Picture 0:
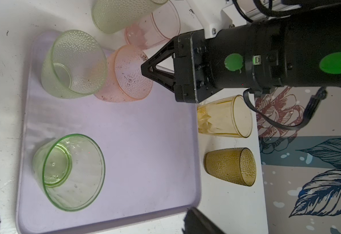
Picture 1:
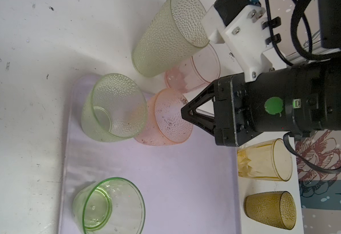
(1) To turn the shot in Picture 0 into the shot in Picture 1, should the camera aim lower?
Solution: no
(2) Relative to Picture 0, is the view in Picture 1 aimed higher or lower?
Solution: higher
